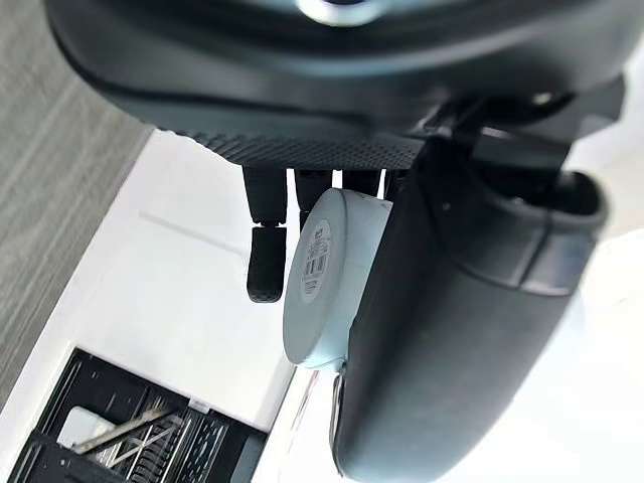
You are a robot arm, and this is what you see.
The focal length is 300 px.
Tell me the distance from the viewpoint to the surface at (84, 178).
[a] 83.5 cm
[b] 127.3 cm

[a]

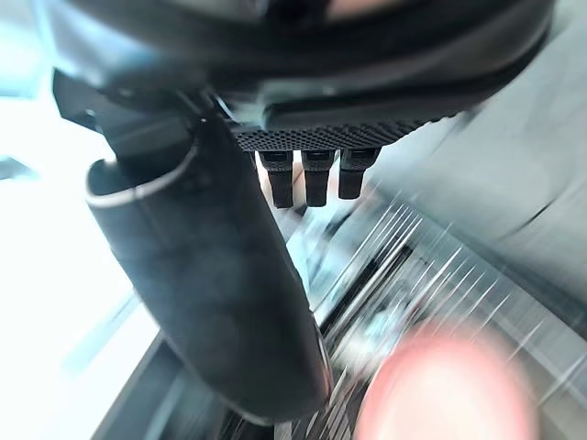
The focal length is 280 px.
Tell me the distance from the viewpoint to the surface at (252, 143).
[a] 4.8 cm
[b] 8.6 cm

[b]

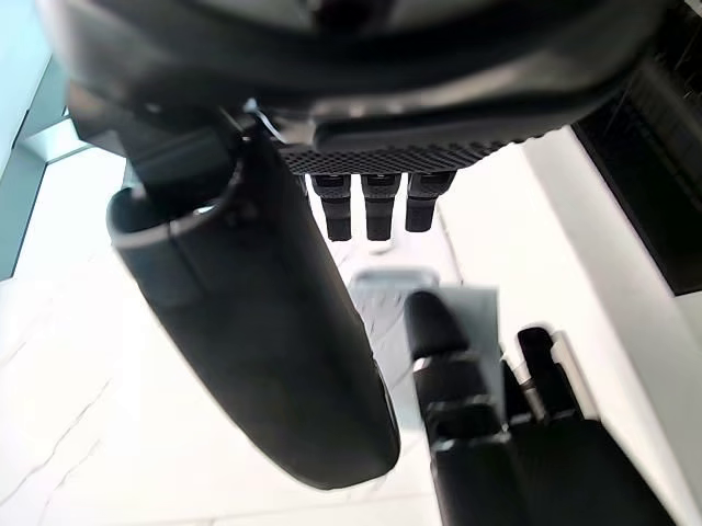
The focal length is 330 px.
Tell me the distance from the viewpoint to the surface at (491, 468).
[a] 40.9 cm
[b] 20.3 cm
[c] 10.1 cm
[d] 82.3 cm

[c]

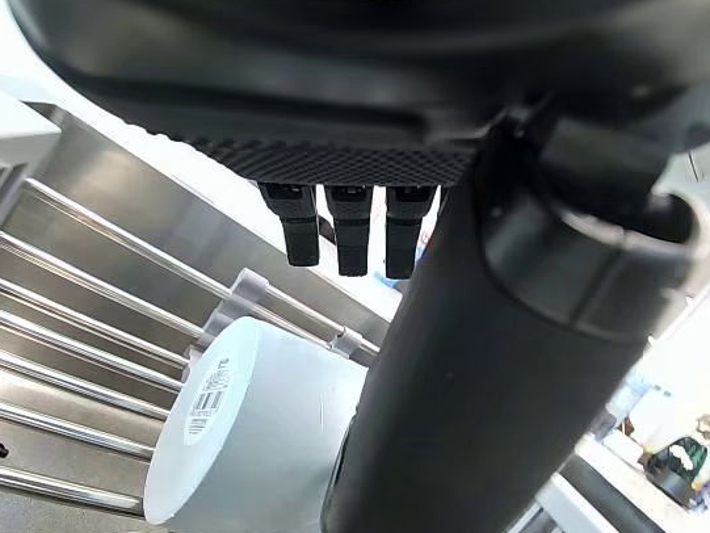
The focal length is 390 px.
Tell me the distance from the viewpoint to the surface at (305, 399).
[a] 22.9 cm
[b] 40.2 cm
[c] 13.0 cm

[c]

